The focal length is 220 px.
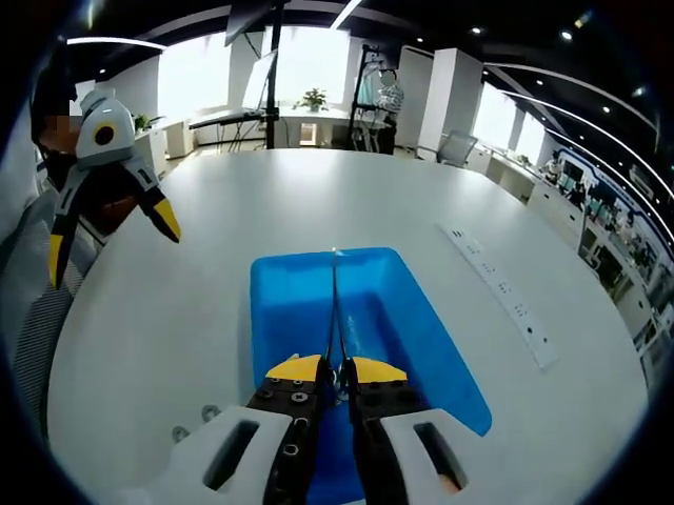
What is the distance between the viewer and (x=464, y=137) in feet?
6.102

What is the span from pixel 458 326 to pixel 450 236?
17.8 centimetres

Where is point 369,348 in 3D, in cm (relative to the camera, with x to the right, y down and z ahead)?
(2.5, 7.5, 17.0)

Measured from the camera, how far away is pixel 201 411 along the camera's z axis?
108 mm

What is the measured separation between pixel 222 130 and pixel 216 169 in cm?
413.9

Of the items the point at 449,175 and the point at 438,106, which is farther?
the point at 438,106

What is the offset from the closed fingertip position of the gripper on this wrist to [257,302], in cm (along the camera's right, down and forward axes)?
(-5.5, -3.3, 0.7)

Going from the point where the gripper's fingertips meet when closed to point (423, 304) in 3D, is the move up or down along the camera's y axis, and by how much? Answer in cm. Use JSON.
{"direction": "up", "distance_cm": 2.7}

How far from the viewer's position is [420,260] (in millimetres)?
271

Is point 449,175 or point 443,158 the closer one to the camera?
point 449,175

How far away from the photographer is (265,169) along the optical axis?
18.19 inches

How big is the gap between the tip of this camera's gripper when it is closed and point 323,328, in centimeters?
5.8

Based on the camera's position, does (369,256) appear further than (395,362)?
Yes

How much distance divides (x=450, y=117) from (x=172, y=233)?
426.8cm

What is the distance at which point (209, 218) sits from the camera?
29.2 centimetres

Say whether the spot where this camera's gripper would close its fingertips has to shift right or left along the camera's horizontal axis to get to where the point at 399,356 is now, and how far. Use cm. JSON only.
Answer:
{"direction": "right", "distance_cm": 4.6}

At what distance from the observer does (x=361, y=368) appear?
0.300 ft

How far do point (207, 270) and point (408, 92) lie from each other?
465.2cm

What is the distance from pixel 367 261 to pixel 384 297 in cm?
3.8

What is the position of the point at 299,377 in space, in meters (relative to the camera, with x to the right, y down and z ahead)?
(-0.016, 0.050, 0.082)

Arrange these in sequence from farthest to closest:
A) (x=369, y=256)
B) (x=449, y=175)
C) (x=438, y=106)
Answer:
1. (x=438, y=106)
2. (x=449, y=175)
3. (x=369, y=256)

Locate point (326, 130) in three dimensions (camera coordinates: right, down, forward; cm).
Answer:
(-15.5, -171.3, 266.6)

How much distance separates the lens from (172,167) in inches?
101.86

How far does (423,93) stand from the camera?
3252 millimetres

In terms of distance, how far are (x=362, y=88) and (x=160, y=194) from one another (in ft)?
5.980

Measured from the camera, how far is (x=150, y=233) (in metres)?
0.249

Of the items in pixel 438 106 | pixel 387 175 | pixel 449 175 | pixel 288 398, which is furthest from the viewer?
pixel 438 106
